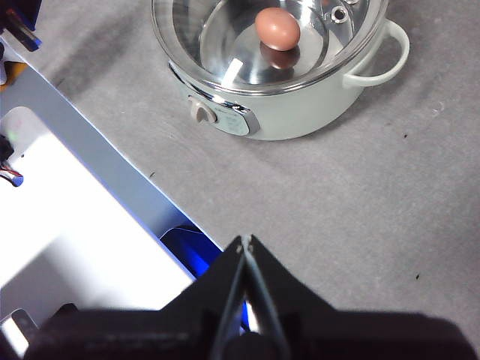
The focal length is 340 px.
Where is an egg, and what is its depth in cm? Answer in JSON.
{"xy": [277, 28], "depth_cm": 38.2}
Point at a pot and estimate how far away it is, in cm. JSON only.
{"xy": [252, 90], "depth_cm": 31.8}
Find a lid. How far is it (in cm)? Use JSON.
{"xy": [207, 37], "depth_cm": 44.5}
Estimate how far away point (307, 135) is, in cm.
44.0
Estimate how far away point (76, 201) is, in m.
0.471
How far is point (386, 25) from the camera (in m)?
0.326
